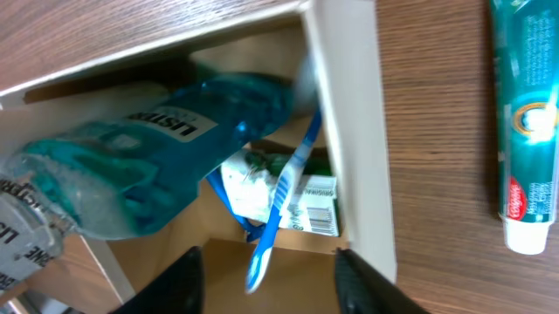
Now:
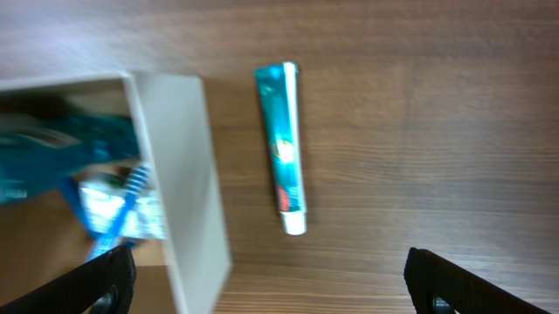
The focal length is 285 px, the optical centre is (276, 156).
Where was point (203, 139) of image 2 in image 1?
[378, 104]
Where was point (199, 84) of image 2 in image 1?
[373, 10]
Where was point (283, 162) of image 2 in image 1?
[531, 142]
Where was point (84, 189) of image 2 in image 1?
[223, 168]
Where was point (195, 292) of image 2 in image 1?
out of view
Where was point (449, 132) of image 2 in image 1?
out of view
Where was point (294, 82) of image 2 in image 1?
out of view
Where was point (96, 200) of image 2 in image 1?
[240, 183]
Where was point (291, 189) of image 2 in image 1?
[536, 187]
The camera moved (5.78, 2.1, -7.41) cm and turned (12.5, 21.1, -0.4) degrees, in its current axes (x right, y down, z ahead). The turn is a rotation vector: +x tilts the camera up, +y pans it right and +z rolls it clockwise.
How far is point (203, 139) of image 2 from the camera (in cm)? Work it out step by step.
Same point in image 1: (378, 104)
Lens distortion: small
Corrected for the turn = (378, 104) rotated by (-12.5, -21.1, 0.4) degrees = (268, 169)
Disparity in x = 268 - 203 = 65 px
Pixels from centre = 268 - 276 = -8 px
Depth = (focal length * move right - pixels from centre * move ahead) / disparity = (285 * 5.78 - (-8) * (-7.41)) / 65 = (1647.3 - 59.28) / 65 = 1588.02 / 65 = 24.4 cm
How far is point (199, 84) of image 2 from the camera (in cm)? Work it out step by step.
Same point in image 1: (373, 10)
Lens distortion: small
Corrected for the turn = (373, 10) rotated by (-12.5, -21.1, 0.4) degrees = (262, 87)
Disparity in x = 262 - 199 = 63 px
Pixels from centre = 262 - 276 = -14 px
Depth = (focal length * move right - pixels from centre * move ahead) / disparity = (285 * 5.78 - (-14) * (-7.41)) / 63 = (1647.3 - 103.74) / 63 = 1543.56 / 63 = 24.5 cm
